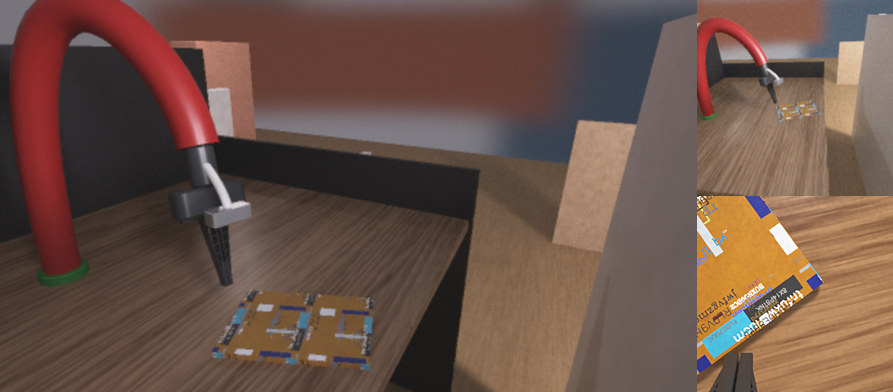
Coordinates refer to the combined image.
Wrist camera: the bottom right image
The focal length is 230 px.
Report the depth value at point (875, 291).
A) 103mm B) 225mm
B
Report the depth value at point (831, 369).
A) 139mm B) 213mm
B
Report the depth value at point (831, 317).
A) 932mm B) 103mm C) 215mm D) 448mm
C
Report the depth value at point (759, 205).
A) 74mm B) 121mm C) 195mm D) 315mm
C
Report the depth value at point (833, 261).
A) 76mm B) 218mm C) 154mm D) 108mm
B
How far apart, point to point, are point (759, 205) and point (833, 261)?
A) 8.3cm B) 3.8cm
A
